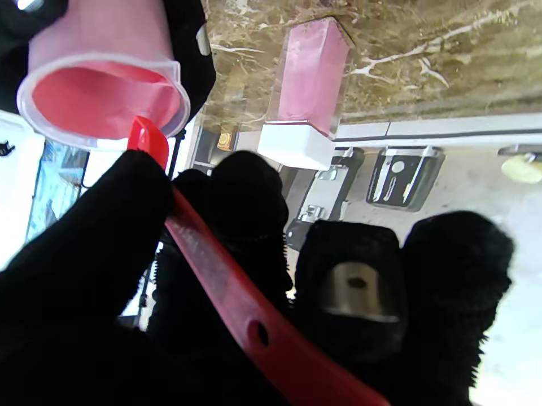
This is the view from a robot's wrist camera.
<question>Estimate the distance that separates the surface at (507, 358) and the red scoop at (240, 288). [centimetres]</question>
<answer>The distance is about 39.2 cm.</answer>
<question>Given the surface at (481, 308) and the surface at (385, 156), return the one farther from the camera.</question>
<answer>I think the surface at (385, 156).</answer>
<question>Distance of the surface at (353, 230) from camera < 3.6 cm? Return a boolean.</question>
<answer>False</answer>
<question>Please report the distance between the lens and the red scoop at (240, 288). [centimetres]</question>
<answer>I'd say 6.8 cm.</answer>
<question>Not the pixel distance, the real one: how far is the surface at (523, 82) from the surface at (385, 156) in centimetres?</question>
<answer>20.4 cm</answer>
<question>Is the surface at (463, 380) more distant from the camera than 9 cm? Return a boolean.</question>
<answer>False</answer>
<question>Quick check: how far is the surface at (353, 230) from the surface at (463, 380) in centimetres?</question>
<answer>3.8 cm</answer>
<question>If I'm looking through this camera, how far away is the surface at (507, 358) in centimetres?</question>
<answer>The depth is 33.5 cm.</answer>
